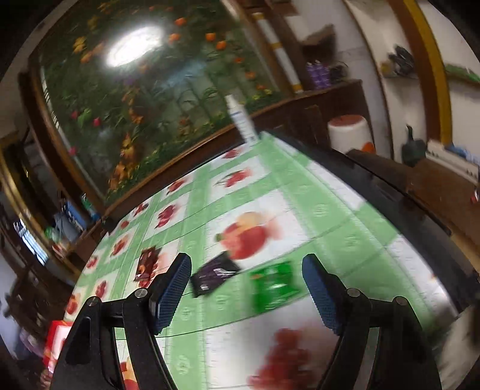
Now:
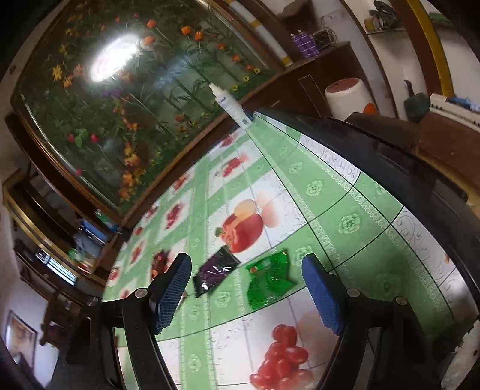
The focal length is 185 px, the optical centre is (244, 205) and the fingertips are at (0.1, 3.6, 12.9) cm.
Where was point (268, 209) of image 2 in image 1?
[274, 223]
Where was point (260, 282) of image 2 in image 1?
[262, 288]
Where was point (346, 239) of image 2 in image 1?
[346, 256]
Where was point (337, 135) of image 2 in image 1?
[344, 167]
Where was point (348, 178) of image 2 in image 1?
[351, 206]
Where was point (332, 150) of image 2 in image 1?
[339, 180]
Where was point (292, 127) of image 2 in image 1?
[302, 152]
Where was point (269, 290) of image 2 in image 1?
[271, 296]
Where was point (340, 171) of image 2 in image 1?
[344, 199]
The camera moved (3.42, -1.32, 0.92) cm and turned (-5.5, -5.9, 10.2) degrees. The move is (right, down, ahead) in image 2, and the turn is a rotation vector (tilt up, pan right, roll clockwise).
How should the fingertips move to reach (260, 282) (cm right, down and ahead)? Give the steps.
Same point in image 1: (262, 288)
Lens distortion: small
With the camera's turn undone = (262, 288) rotated by (5.5, 5.9, -10.2) degrees = (293, 263)
Shift in x = 293 - 260 = 33 px
Pixels from centre = 293 - 244 = 49 px
Depth = (focal length * move right - pixels from centre * move ahead) / shift = (185 * 3.42 - 49 * 0.92) / 33 = (632.7 - 45.08) / 33 = 587.62 / 33 = 17.8 cm
Right of the camera ≈ 1.7 cm
Down from the camera ≈ 7.9 cm
From the fingertips = (right, down, depth) - fingertips = (1.7, 7.9, 17.8) - (0.1, 3.6, 12.9) = (1.6, 4.3, 4.9) cm
Between the fingers? no
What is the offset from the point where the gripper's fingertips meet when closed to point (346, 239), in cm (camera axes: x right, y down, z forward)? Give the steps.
Same point in image 1: (346, 256)
Lens distortion: too large to triangulate
Depth ≈ 13.9 cm
Right of the camera ≈ 8.7 cm
Down from the camera ≈ 2.8 cm
From the fingertips = (right, down, depth) - fingertips = (8.7, 2.8, 13.9) - (0.1, 3.6, 12.9) = (8.6, -0.8, 1.0) cm
Between the fingers? no
